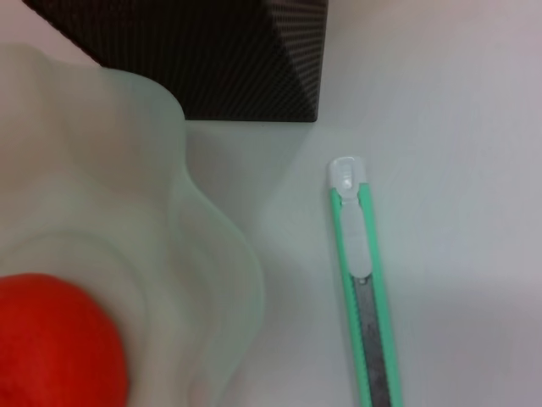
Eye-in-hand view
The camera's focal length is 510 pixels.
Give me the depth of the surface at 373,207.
209 mm
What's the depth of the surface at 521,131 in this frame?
201 mm
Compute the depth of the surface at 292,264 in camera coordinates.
213 mm
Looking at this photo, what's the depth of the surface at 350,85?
222 mm
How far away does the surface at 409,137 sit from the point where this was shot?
211 mm
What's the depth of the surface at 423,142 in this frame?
210 mm
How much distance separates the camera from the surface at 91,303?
212 mm
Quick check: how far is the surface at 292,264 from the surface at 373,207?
40 mm
